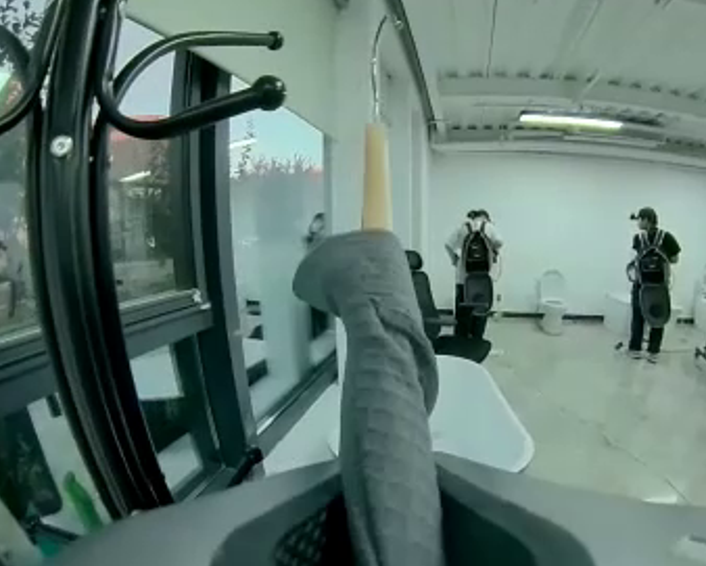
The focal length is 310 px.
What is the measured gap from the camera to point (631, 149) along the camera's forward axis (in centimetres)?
331.7

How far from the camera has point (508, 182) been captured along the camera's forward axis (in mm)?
4198

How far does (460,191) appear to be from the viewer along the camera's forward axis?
14.594ft

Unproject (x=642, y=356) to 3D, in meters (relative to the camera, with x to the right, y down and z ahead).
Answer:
(3.261, 0.805, 2.629)

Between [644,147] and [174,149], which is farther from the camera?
[644,147]

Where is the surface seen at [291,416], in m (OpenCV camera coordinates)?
(-0.297, 0.620, 1.389)

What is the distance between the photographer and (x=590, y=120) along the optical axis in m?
2.693

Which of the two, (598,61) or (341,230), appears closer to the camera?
(341,230)

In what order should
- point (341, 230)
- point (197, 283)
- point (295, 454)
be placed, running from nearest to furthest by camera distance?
1. point (197, 283)
2. point (295, 454)
3. point (341, 230)

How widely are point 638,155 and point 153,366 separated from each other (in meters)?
5.688

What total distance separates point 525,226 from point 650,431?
3.362 meters

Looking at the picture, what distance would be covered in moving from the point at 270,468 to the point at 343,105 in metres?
1.687

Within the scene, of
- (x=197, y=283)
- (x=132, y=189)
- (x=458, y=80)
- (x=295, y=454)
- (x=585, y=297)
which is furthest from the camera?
(x=585, y=297)

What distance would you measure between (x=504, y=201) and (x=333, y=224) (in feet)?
11.961

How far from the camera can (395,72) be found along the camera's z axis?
93.70 inches

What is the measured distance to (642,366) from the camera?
7.968ft

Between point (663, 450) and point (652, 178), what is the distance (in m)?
4.310

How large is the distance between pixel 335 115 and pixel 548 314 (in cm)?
376.9

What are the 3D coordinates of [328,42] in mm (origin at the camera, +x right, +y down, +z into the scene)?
(-147, -1217, 1392)

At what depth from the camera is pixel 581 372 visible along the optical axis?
8.245 feet

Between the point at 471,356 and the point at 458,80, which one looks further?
the point at 458,80

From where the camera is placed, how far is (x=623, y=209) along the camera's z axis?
366.3 centimetres

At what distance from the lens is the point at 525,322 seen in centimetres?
429.0
